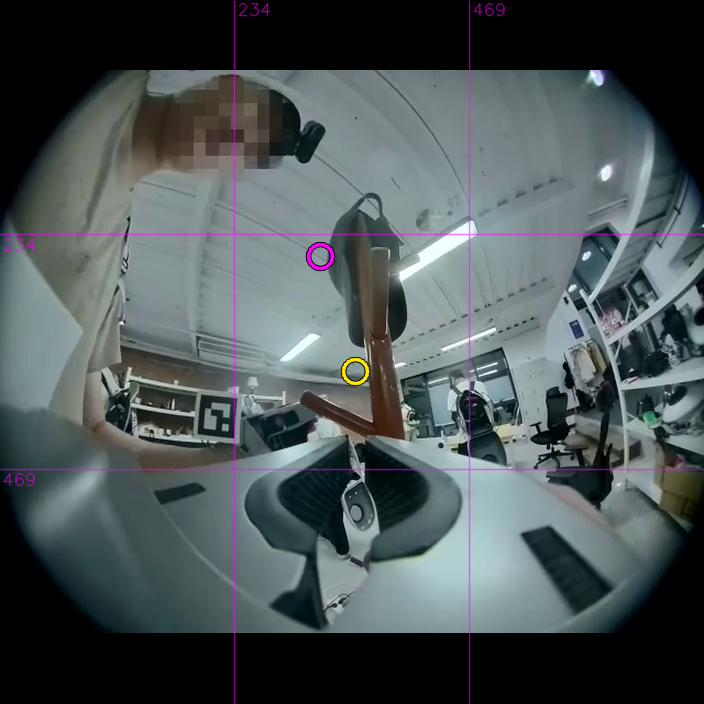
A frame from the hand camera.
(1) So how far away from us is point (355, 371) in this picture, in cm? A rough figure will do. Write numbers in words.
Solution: Four hundred ninety-one centimetres.
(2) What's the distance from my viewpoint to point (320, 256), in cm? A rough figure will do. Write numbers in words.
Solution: One hundred fifty-eight centimetres.
